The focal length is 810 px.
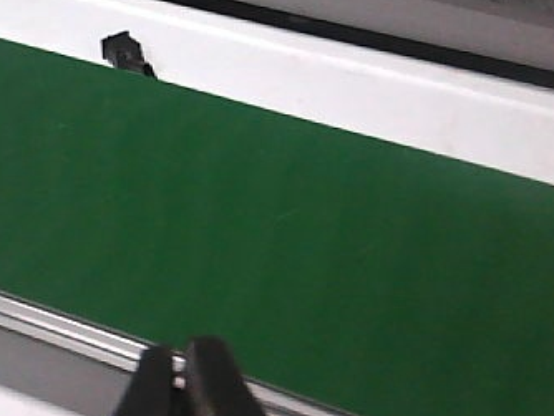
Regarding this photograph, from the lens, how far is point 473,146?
1.676 ft

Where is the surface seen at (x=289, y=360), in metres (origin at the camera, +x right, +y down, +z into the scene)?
(0.004, 0.056, 0.305)

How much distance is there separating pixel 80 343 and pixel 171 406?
0.752ft

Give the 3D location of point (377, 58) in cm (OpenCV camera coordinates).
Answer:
(6.7, -10.1, 56.3)

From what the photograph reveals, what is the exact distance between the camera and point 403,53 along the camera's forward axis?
57.0 cm

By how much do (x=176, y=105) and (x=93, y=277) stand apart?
4.44 inches

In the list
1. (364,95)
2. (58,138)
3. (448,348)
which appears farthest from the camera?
(364,95)

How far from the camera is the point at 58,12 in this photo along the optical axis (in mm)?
560

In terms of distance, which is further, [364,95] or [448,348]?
[364,95]

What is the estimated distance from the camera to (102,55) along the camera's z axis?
0.53 m

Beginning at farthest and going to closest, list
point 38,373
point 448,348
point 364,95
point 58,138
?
point 364,95 → point 58,138 → point 38,373 → point 448,348

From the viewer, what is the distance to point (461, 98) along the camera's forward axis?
21.36 inches

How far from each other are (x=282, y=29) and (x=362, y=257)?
27.7 cm

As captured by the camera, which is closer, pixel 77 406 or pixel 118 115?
pixel 77 406

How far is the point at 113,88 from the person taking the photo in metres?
0.40

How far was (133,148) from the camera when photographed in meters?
0.37

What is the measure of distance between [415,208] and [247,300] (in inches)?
3.62

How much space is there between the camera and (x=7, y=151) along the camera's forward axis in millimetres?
360

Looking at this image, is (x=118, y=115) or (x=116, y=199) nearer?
(x=116, y=199)

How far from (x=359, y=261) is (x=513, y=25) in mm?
265

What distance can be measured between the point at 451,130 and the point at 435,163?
0.454 feet

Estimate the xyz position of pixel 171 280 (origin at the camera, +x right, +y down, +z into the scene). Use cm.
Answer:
(-4.2, 2.9, 32.2)

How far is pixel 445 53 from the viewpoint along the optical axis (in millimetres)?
565
